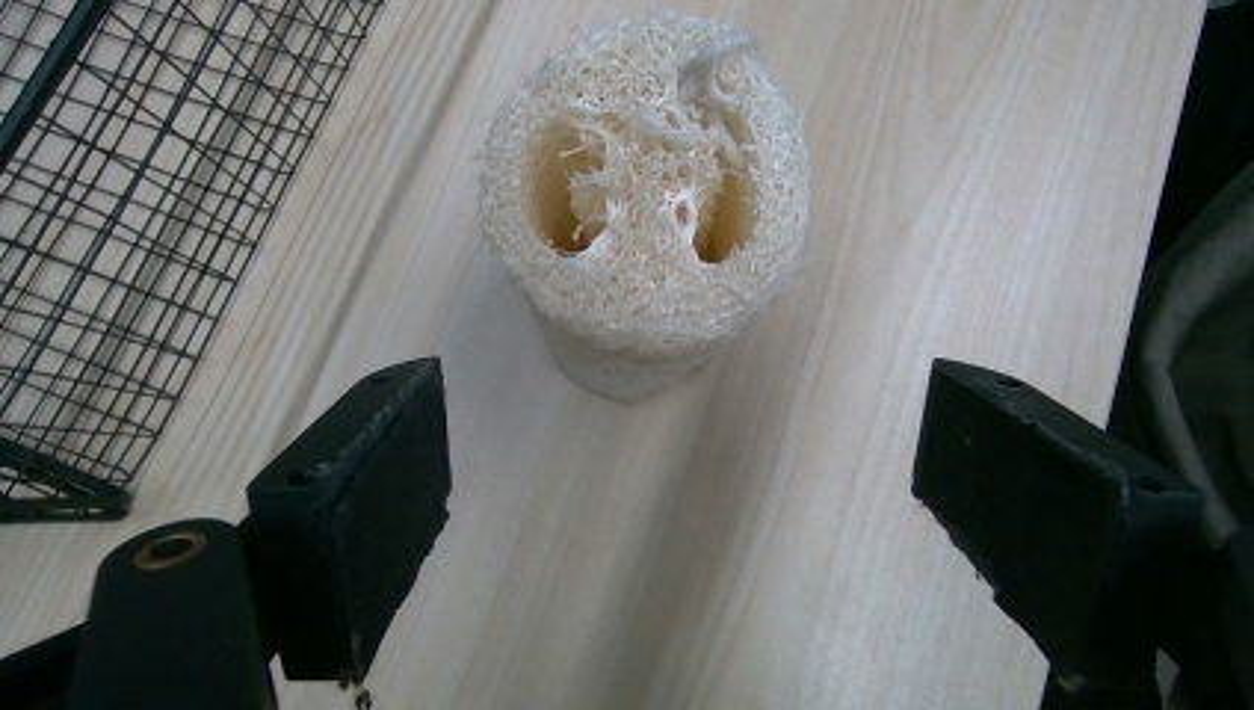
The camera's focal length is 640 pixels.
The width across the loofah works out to 5.7 cm.
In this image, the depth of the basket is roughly 20.7 cm.
